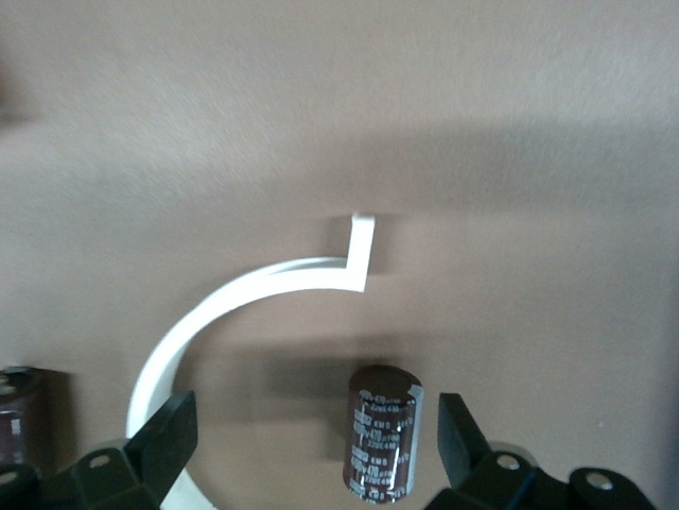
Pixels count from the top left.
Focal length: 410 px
(1) What's the distance from my viewpoint to the standing capacitor seen at (384, 441), in mm? A rough figure will do.
Solution: 155 millimeters
(2) does the camera sit more than 78 millimeters from the surface at (174, 145)
Reply YES or NO.
Solution: YES
(3) Is it the surface at (103, 19) or the surface at (477, 459) that's closer to the camera?
Solution: the surface at (477, 459)
(4) How far away does the surface at (455, 111) sit from the point where this was shot, in mm? A rough figure will do.
Solution: 152 millimeters
(5) distance from camera to the surface at (313, 316), in mm? A rough figure will do.
Solution: 174 millimeters
